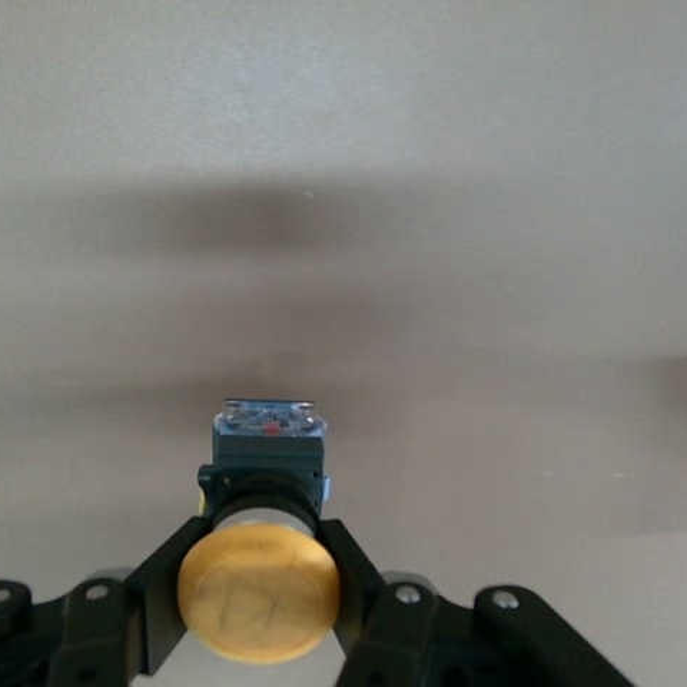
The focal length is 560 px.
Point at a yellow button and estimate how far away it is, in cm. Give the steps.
Pixel: (259, 586)
Edge pixels: (178, 593), (338, 593)
Size in the image = 338 − 178 = 160 px
Actual size ≈ 3.6 cm
Depth = focal length × actual size ÷ size in the image = 560 × 3.6 ÷ 160 = 12.6 cm
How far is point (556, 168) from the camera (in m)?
0.253
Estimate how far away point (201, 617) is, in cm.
12.3
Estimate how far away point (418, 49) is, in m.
0.234
